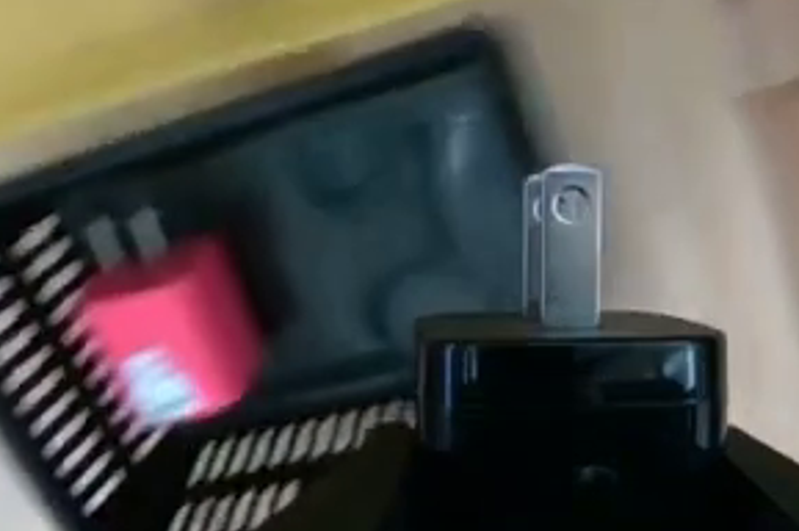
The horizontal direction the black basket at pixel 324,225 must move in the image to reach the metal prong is right.
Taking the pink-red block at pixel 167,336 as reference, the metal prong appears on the right side in the photo.
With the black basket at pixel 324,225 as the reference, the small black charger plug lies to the right in the picture.
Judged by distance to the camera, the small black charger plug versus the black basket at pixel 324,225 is closer.
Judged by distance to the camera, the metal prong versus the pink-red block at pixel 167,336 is closer.
